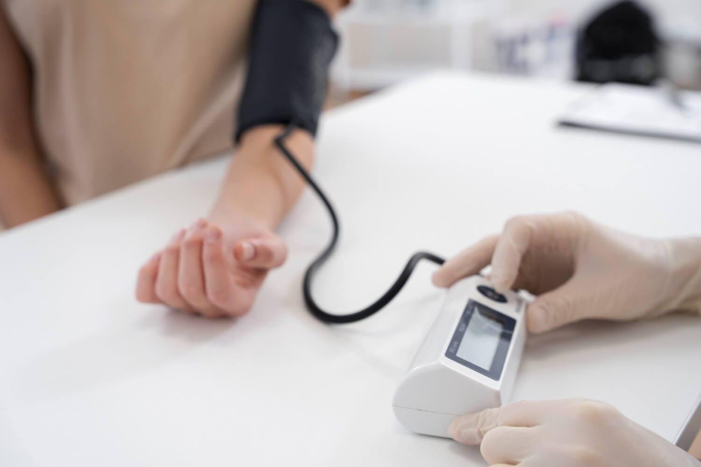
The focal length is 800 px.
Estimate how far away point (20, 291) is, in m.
0.725
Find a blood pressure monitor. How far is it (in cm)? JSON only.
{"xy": [463, 358], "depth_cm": 56.1}
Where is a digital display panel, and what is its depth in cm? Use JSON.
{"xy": [482, 339], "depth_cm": 59.1}
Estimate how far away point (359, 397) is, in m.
0.598
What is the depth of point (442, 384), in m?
0.551
